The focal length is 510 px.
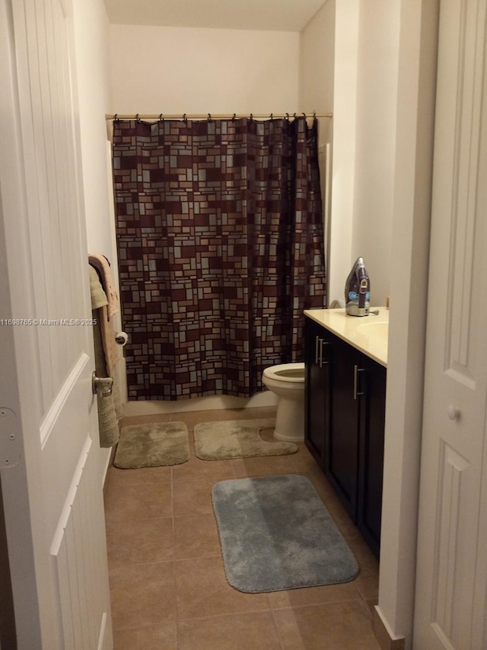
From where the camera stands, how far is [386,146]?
2.92m

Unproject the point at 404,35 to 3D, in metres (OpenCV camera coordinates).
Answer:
(0.43, -0.77, 1.36)

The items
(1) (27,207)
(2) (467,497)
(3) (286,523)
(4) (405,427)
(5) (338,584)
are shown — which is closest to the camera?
(1) (27,207)

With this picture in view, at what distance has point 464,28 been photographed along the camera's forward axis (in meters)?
1.17

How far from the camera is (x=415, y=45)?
1305mm

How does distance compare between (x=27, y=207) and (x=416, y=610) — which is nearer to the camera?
(x=27, y=207)

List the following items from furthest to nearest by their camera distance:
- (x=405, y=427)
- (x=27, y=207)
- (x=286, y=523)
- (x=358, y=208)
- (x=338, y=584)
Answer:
(x=358, y=208)
(x=286, y=523)
(x=338, y=584)
(x=405, y=427)
(x=27, y=207)

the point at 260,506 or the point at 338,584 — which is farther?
the point at 260,506

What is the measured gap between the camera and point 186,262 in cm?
350

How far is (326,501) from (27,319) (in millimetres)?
2058

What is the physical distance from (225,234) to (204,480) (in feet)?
5.31

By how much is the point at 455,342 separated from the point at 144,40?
11.1 feet

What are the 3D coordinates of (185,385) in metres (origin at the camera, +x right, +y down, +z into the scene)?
(-0.41, 0.43, 3.65)

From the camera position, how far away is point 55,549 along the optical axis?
952mm

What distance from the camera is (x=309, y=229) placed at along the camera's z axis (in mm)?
3509

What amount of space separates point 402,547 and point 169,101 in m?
3.36

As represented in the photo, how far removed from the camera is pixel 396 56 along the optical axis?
2794 millimetres

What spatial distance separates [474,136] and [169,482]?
223cm

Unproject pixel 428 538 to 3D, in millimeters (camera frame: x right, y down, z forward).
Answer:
(522, 603, 1449)

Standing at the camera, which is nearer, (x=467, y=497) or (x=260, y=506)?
(x=467, y=497)

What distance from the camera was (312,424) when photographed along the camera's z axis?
2.77 metres

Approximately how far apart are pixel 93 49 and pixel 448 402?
2.58 metres

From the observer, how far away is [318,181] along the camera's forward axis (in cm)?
349
